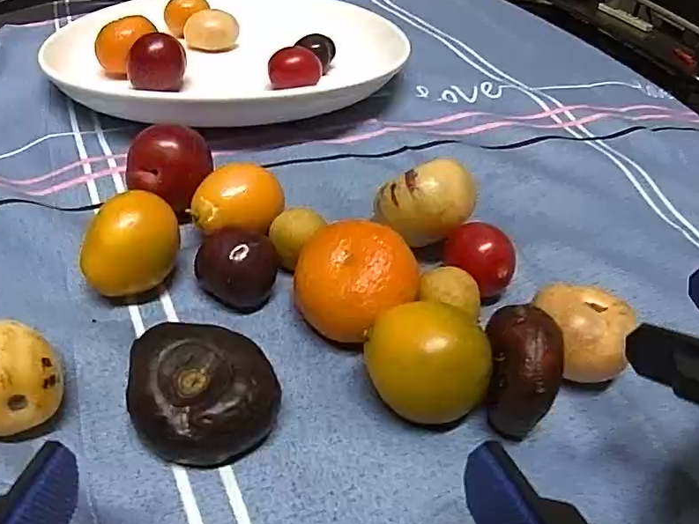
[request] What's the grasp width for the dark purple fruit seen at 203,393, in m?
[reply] 0.046
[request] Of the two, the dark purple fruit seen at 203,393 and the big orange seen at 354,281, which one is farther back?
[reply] big orange
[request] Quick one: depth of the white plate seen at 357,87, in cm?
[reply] 27.8
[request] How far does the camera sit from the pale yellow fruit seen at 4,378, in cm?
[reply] 14.7
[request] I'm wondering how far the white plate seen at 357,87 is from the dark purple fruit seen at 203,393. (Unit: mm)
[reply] 201
